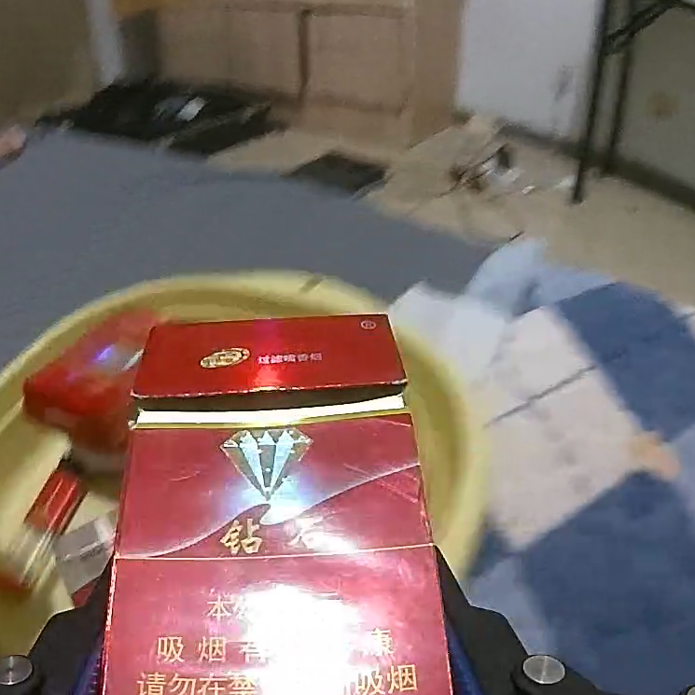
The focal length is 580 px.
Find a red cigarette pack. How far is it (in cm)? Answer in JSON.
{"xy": [276, 576], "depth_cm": 9.2}
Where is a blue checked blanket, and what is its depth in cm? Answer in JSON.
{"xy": [654, 441], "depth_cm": 28.4}
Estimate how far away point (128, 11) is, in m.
1.742
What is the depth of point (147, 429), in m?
0.111
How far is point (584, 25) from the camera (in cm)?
137.4
